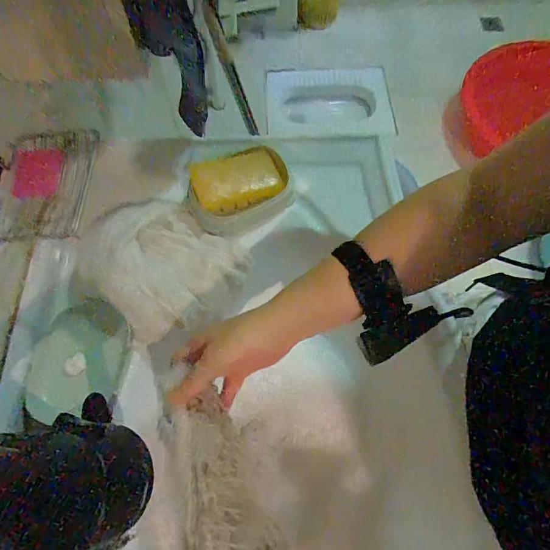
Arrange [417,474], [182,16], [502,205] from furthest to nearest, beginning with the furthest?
[417,474] > [182,16] > [502,205]

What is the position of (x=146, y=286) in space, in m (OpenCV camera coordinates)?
(-0.135, 0.012, 0.416)

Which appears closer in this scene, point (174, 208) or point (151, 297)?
point (151, 297)

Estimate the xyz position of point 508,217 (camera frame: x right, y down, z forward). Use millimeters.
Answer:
(171, -42, 289)

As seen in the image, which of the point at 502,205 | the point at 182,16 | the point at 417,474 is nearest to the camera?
the point at 502,205

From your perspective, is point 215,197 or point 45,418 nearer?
point 45,418

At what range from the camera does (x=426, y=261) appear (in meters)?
0.324

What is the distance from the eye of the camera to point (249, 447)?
0.478m

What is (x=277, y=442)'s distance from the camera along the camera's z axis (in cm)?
48.0

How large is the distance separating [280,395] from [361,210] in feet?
0.831

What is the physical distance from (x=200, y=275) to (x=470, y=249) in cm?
27.3

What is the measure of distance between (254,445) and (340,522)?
0.127m

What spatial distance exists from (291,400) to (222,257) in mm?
194

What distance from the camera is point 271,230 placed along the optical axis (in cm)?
48.7

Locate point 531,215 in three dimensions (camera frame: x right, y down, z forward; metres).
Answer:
(0.185, -0.043, 0.285)

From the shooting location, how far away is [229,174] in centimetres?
48.0

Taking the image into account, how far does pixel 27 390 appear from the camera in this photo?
0.398m

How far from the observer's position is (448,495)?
0.435 metres

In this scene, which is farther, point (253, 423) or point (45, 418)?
point (253, 423)

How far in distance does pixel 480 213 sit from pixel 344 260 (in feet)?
0.356

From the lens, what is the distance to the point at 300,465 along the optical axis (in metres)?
0.473

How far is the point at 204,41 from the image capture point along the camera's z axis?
404mm

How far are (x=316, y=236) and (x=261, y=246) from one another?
0.072m
